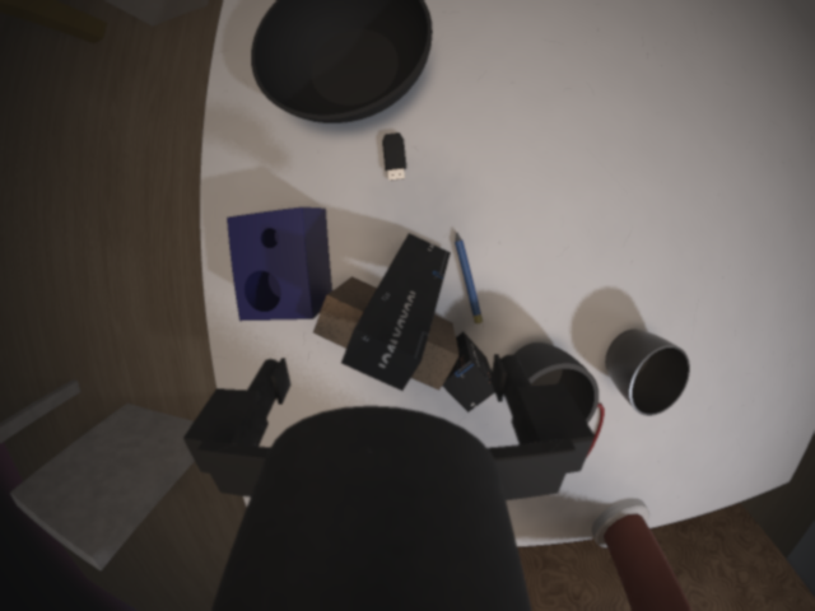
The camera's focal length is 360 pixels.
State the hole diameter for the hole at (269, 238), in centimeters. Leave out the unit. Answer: 1.7
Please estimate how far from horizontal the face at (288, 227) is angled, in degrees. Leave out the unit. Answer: 0
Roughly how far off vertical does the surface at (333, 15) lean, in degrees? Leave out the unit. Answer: 35
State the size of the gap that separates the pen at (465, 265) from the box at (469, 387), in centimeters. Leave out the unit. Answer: 1.3
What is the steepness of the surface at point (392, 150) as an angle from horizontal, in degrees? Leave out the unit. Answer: 0
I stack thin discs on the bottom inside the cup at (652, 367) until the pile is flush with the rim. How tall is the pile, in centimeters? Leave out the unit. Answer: 6.6
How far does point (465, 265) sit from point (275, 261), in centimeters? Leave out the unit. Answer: 16.3
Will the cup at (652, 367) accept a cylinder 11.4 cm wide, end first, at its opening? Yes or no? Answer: No
